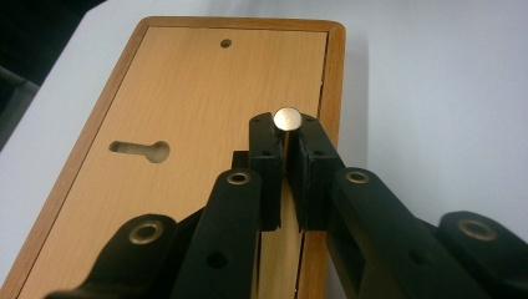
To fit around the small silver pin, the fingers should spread 0.011 metres.
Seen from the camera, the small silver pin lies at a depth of 0.100 metres.
